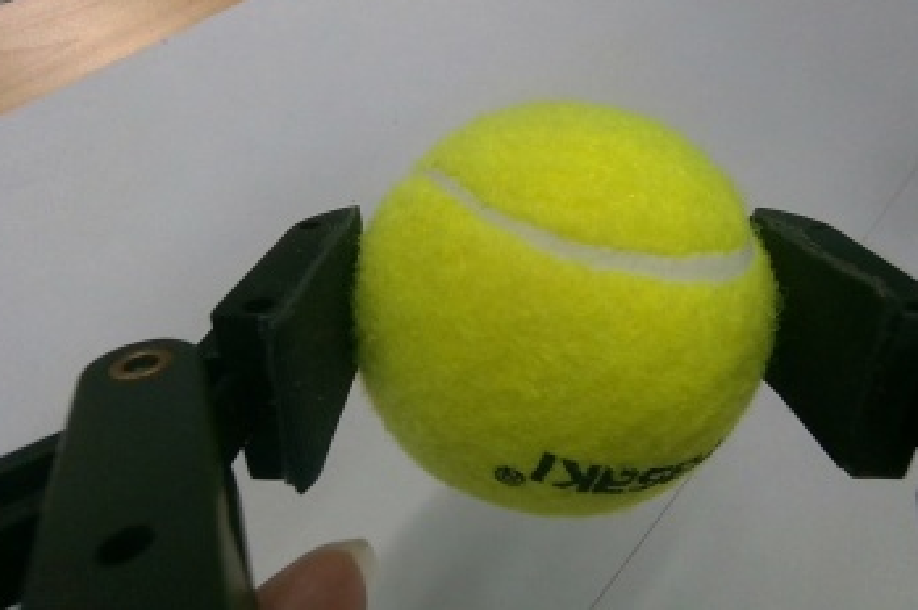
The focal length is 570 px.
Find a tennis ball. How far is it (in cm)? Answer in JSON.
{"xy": [566, 280], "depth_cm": 7.8}
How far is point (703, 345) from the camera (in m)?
0.081
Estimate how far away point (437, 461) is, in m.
0.092
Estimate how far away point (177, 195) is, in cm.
22.7
